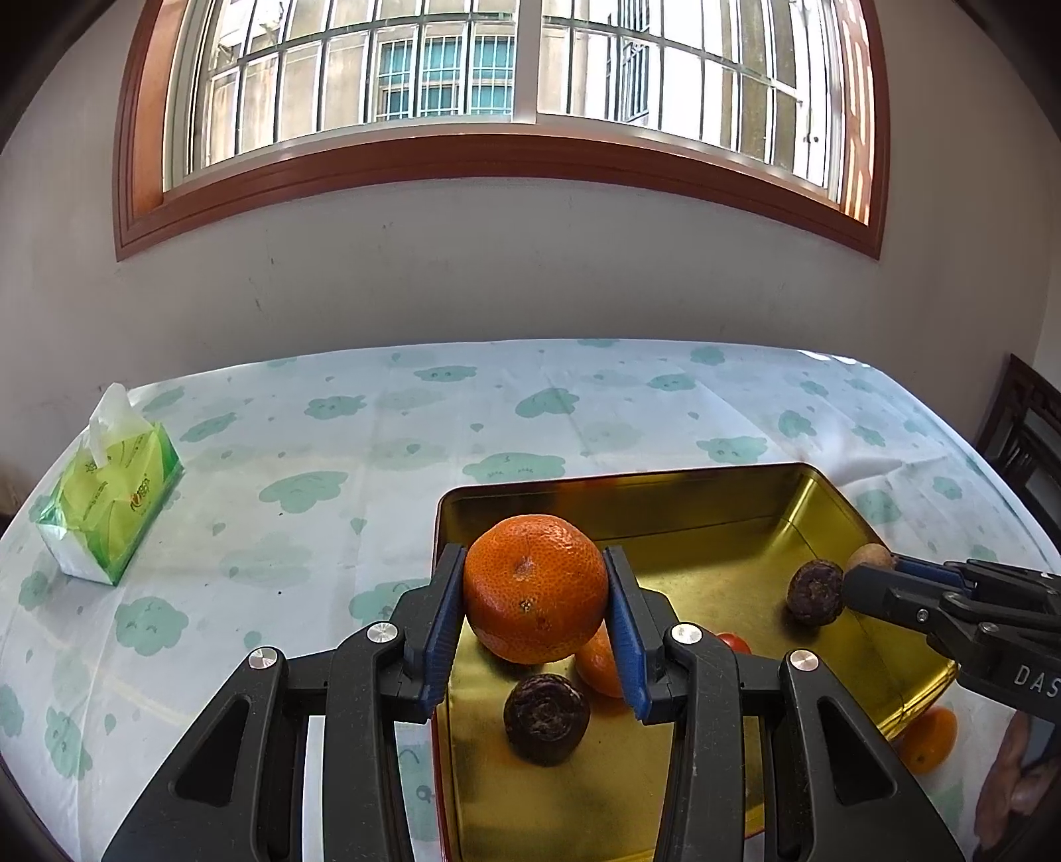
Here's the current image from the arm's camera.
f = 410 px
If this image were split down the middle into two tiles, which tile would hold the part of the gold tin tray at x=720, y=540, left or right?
right
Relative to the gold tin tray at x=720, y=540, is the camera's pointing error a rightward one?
no
